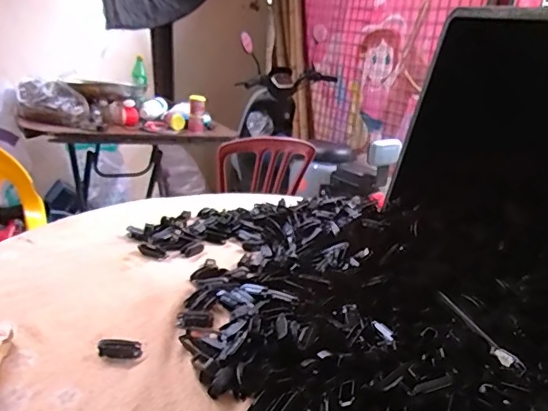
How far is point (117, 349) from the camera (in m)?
0.57
